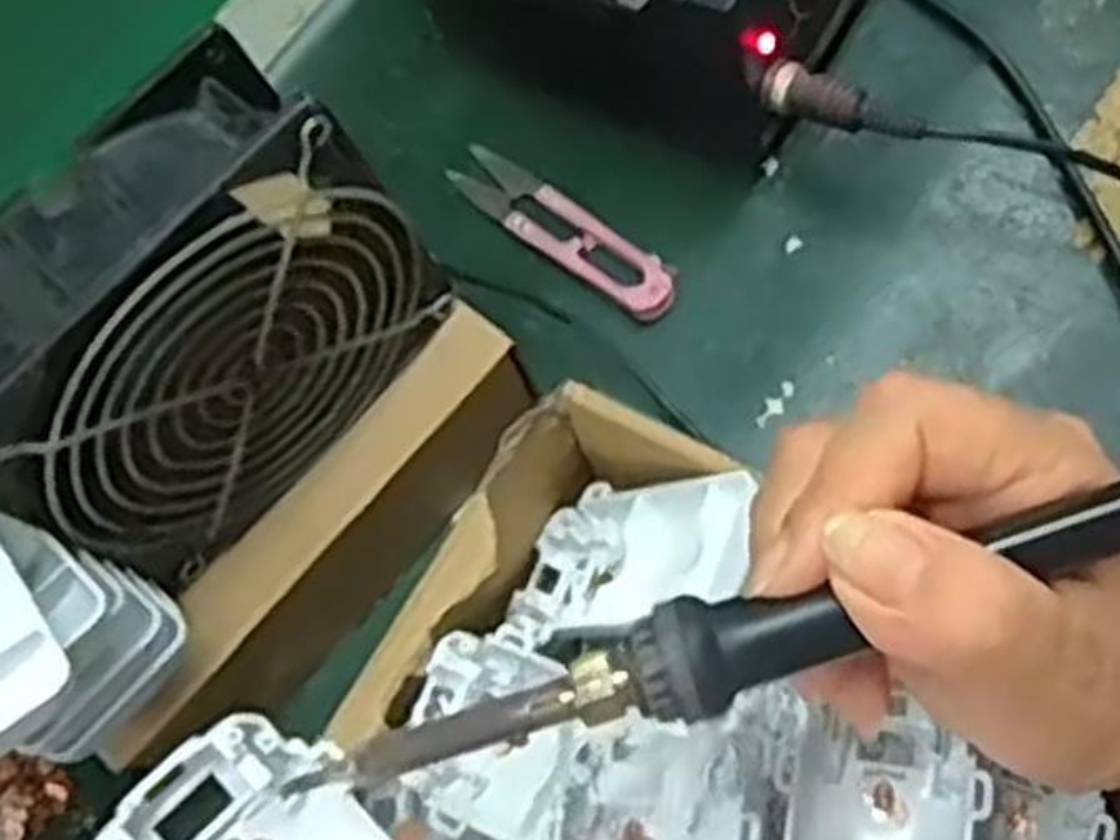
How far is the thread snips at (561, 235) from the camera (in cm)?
48.4
